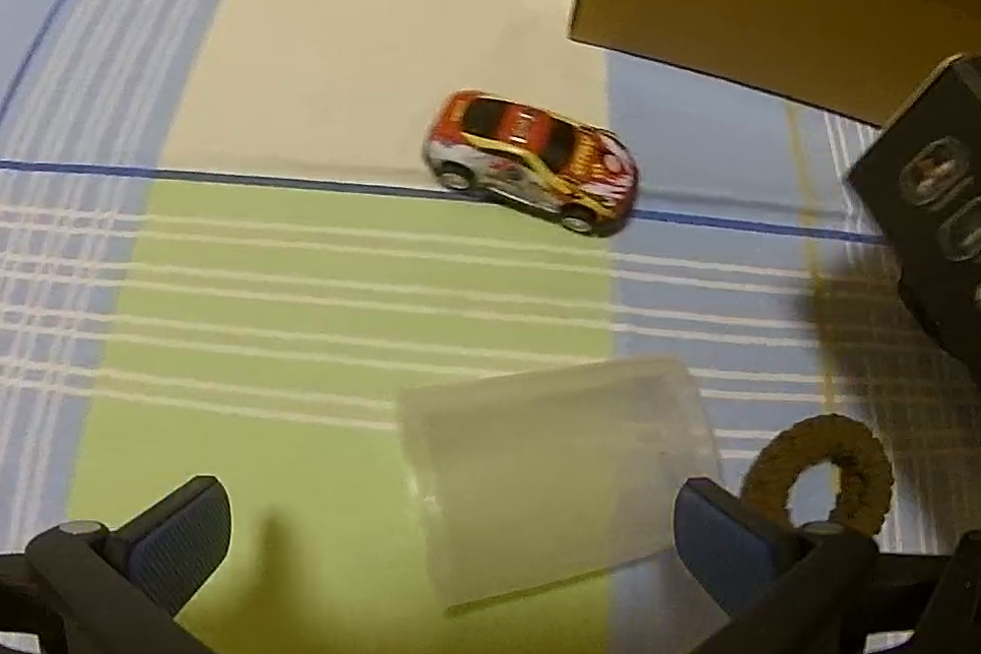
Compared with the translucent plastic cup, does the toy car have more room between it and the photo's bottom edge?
Yes.
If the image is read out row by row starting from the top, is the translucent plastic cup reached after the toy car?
Yes.
